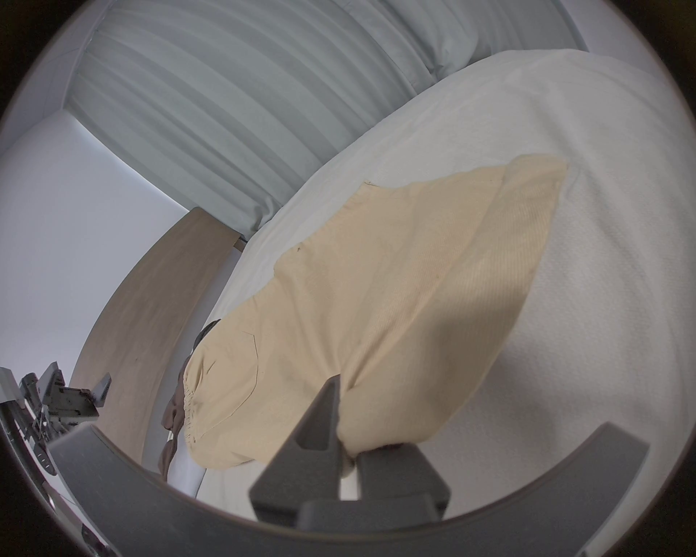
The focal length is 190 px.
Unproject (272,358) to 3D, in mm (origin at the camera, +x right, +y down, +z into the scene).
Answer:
(-73, 77, 167)

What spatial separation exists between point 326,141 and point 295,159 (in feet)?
0.638

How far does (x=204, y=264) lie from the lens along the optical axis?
3.074ft

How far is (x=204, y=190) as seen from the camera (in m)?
0.946

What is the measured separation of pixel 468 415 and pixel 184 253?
1.283m

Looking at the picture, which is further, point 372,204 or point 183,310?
point 183,310

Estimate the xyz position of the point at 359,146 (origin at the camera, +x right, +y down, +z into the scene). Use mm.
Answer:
(43, -494, 612)

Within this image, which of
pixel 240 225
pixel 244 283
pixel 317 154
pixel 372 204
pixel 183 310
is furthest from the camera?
pixel 240 225

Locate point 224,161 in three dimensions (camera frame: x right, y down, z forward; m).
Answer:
(-0.730, -0.696, 0.879)

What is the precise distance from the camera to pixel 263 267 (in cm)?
47.2

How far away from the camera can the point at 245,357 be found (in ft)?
0.657

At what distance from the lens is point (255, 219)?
3.722ft

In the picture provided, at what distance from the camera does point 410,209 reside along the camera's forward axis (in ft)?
0.516

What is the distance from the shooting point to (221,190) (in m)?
0.974

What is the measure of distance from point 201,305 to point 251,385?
947mm

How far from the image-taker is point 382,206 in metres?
0.191

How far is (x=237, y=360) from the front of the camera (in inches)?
8.09

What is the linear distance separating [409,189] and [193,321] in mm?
1067

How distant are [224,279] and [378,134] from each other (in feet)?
3.554

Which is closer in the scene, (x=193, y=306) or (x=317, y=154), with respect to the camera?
(x=193, y=306)

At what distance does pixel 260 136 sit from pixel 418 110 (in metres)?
0.805

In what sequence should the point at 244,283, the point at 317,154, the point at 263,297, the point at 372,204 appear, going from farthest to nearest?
1. the point at 317,154
2. the point at 244,283
3. the point at 263,297
4. the point at 372,204

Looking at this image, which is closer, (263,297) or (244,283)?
(263,297)
